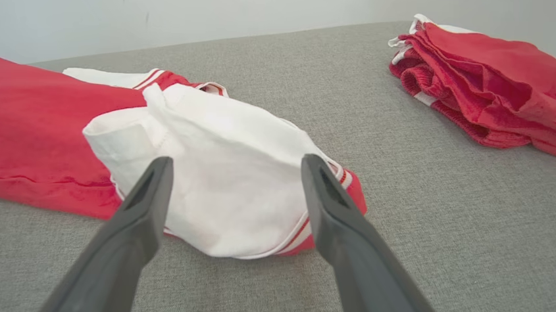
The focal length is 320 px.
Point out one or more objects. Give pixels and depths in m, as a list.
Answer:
- white sleeve (228,177): 0.179 m

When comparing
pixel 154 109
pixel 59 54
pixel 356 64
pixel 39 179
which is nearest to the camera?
pixel 154 109

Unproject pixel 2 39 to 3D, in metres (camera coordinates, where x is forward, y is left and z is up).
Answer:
(0.545, 0.514, 0.219)

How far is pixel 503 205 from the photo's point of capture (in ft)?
0.721

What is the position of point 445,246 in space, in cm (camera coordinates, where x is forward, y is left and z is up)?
(20.0, -10.0, -5.4)

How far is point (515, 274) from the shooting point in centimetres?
18.8

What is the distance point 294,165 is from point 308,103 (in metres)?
0.141

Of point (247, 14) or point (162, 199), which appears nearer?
point (162, 199)

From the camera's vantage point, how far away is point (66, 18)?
545 mm

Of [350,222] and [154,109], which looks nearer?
[350,222]

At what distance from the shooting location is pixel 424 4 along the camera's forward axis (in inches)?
24.94

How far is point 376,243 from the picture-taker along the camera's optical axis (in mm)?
78

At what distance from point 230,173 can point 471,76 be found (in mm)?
202

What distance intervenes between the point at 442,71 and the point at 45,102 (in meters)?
0.314

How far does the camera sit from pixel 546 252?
19.8 cm

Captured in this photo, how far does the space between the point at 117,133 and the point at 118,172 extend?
0.023 meters

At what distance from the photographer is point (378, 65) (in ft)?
1.176

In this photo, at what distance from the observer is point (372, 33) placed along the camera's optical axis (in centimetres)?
44.3
